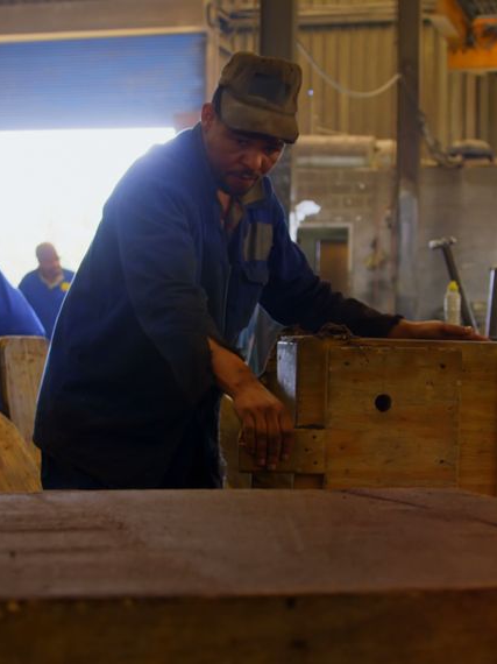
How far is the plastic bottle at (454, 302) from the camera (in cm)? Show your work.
Edges: (451, 280), (453, 324)
True span: about 35.3 cm
Apparent span = sqrt((453 - 451)^2 + (324 - 280)^2) = 44 px
Focal length: about 1140 px
Distance = focal length * true span / apparent span = 1140 * 35.3 / 44 = 914.6 cm
